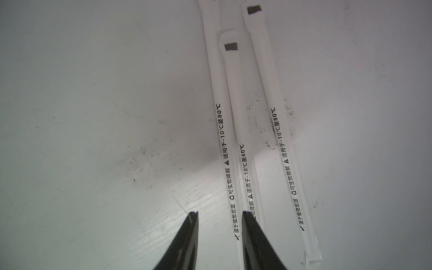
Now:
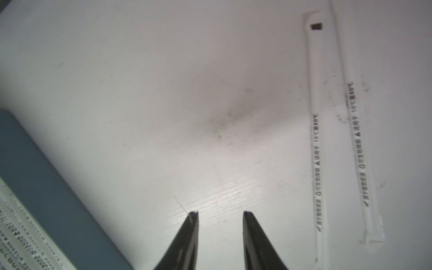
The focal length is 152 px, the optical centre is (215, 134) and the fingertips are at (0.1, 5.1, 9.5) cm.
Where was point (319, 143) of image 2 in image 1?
[249, 175]
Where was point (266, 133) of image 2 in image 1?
[191, 170]
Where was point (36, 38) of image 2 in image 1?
out of view
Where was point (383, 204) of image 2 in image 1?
[317, 226]
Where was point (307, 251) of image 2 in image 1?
out of view
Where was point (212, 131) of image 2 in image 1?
[124, 175]
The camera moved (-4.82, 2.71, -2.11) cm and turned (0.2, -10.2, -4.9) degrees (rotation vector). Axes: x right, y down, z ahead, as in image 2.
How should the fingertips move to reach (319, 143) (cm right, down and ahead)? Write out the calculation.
Same point in image 1: (249, 175)
Lens distortion: small
With the camera's turn undone = (249, 175) rotated by (-0.2, 10.2, 4.9) degrees = (275, 182)
Shift in x = 275 - 319 = -44 px
Pixels from centre = 275 - 215 = 60 px
Depth = (focal length * move right - pixels from centre * move ahead) / shift = (152 * (-4.82) - 60 * (-2.11)) / (-44) = (-732.64 - (-126.6)) / (-44) = -606.04 / (-44) = 13.8 cm
Right of the camera = (x - centre x) * depth / focal length = (319 - 215) * 13.8 / 152 = 9.4 cm
Down from the camera = (y - centre y) * depth / focal length = (143 - 134) * 13.8 / 152 = 0.8 cm
Offset = (right, down, depth) - fingertips = (9.4, 0.8, 13.8) - (0.1, 5.1, 9.5) = (9.3, -4.3, 4.3) cm
Between the fingers? no
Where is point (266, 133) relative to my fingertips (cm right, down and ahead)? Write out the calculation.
Same point in image 1: (191, 170)
Lens distortion: small
With the camera's turn undone = (191, 170) rotated by (-0.2, 10.2, 4.9) degrees = (215, 169)
Shift in x = 215 - 266 = -51 px
Pixels from centre = 215 - 215 = 0 px
Depth = (focal length * move right - pixels from centre * move ahead) / shift = (152 * (-4.82) - 0 * (-2.11)) / (-51) = (-732.64 - 0) / (-51) = -732.64 / (-51) = 14.4 cm
Right of the camera = (x - centre x) * depth / focal length = (266 - 215) * 14.4 / 152 = 4.8 cm
Down from the camera = (y - centre y) * depth / focal length = (133 - 134) * 14.4 / 152 = -0.1 cm
Offset = (right, down, depth) - fingertips = (4.8, -0.1, 14.4) - (0.1, 5.1, 9.5) = (4.7, -5.2, 4.9) cm
Between the fingers? no
